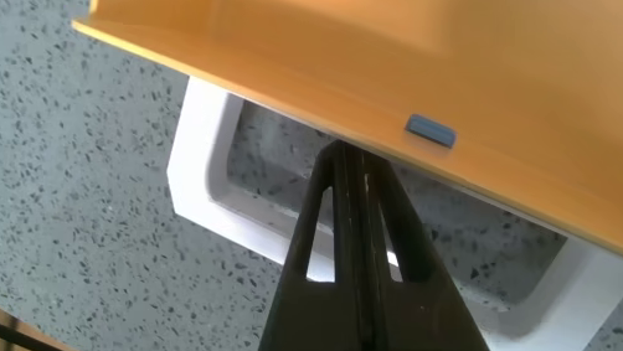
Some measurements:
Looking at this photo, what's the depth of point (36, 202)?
20.5 cm
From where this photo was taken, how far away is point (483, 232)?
15.3 cm
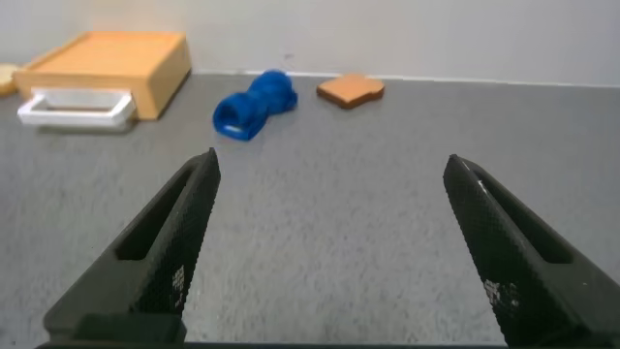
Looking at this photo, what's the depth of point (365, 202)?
39.0 cm
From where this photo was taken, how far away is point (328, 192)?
40.2 cm
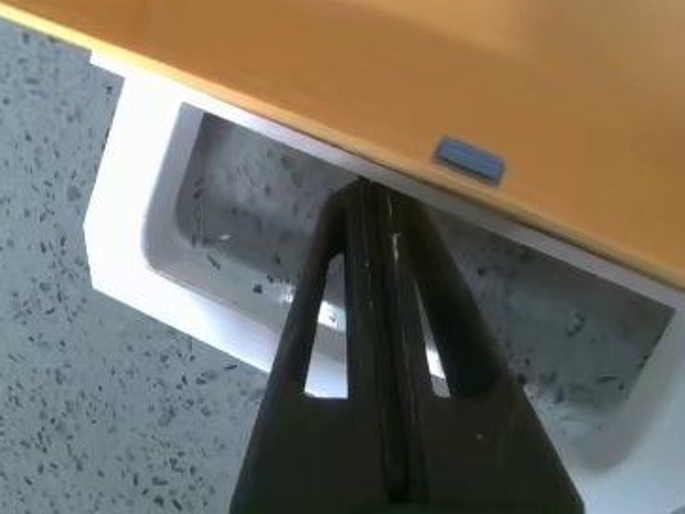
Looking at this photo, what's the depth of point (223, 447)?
19.2 cm
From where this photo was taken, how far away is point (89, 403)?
19.8 cm
